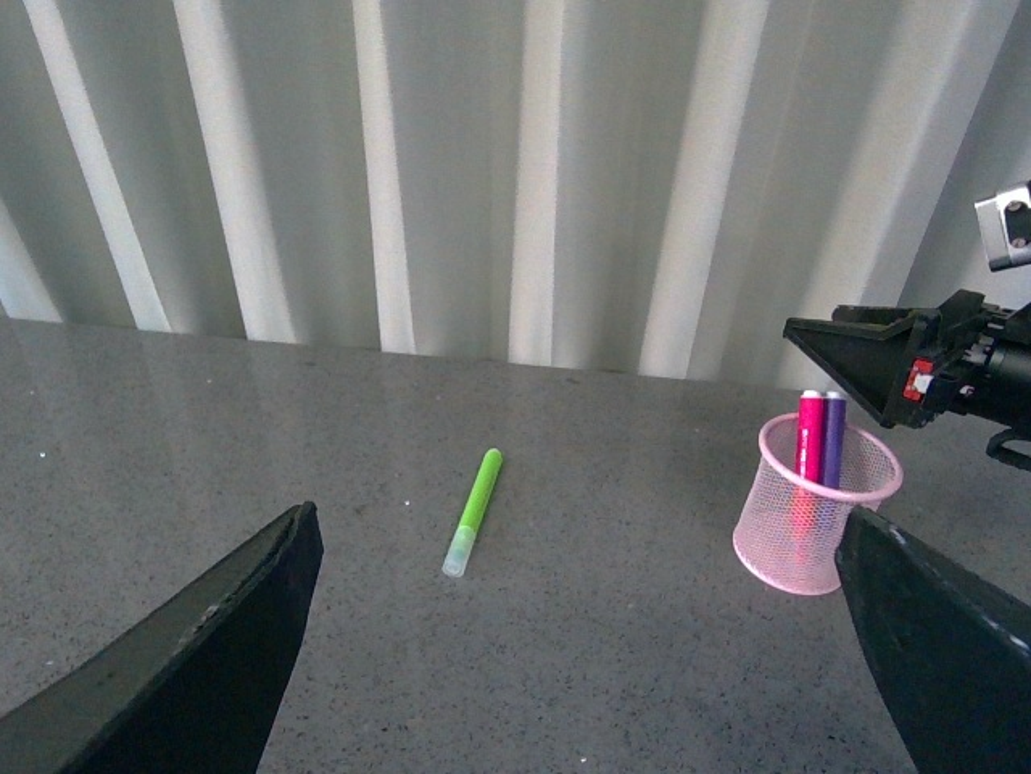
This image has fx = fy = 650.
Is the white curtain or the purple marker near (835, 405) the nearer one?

The purple marker, I think.

